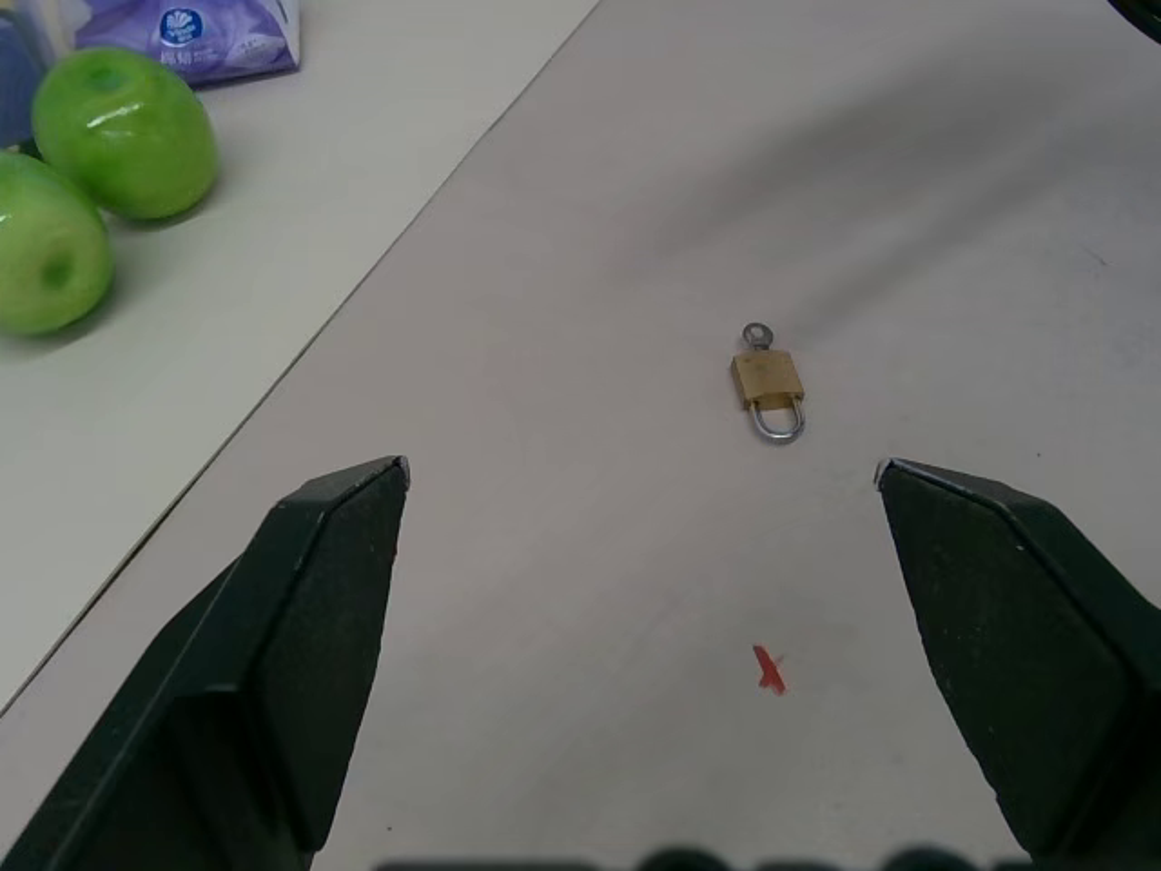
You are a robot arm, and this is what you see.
Depth estimate for the brass padlock, please. (Unit: m)
Answer: About 0.264 m from the camera.
Is the brass padlock small enough across to fit a 0.039 m opening? True or false?
Answer: true
